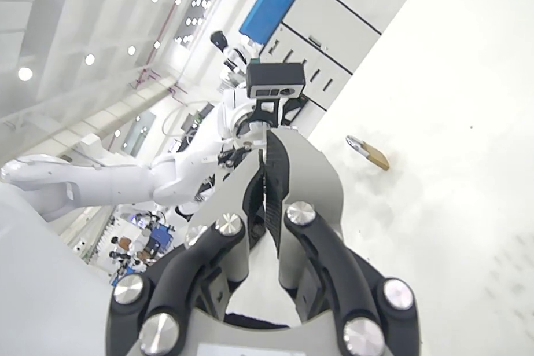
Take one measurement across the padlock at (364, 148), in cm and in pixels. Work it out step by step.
True size ≈ 6.7 cm
Edge pixels: (346, 136), (389, 166)
Apparent size = sqrt((389 - 346)^2 + (166 - 136)^2) = 52 px
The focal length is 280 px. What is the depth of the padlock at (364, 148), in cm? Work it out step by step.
Distance from the camera = focal length * true size / apparent size = 280 * 6.7 / 52 = 36.1 cm
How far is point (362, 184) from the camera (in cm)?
40.3
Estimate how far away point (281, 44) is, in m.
2.38
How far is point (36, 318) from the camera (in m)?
0.34
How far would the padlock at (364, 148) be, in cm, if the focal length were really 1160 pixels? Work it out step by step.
Distance from the camera = focal length * true size / apparent size = 1160 * 6.7 / 52 = 149.5 cm
